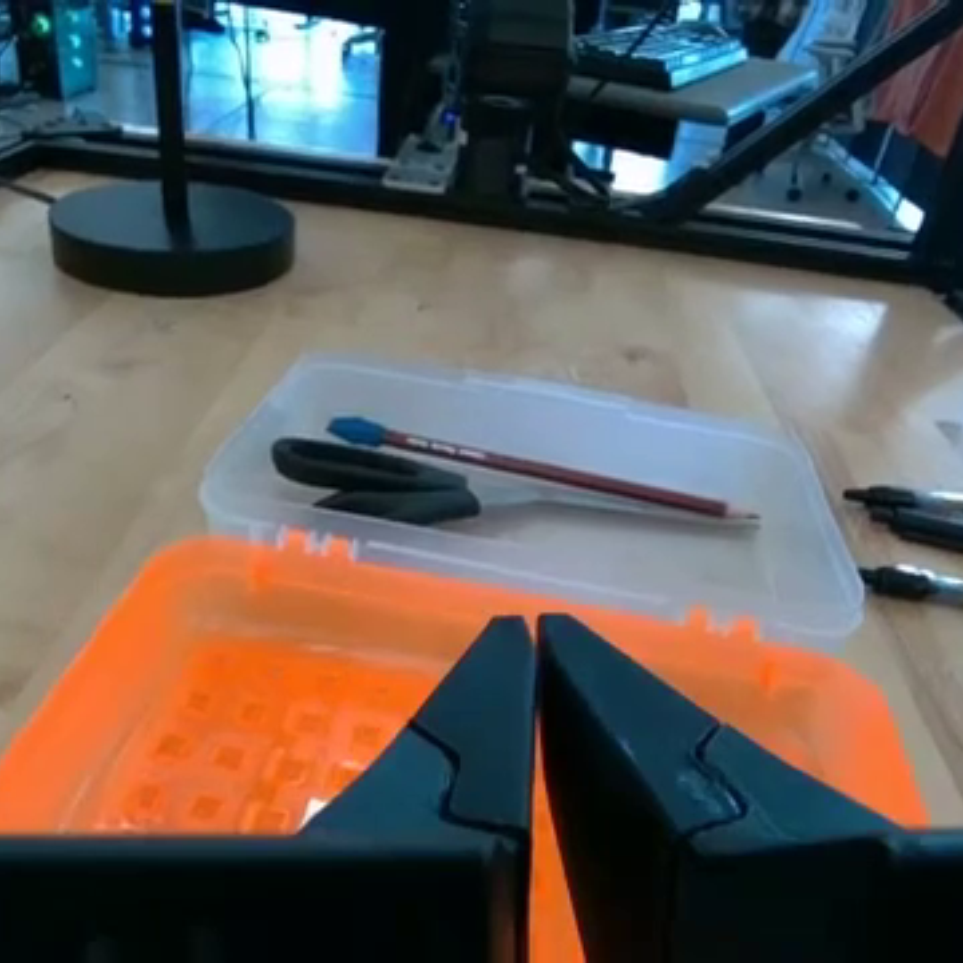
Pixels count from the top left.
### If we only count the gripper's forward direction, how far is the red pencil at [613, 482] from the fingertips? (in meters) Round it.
0.24

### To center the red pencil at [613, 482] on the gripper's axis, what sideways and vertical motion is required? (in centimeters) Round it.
6 to the right; 6 down

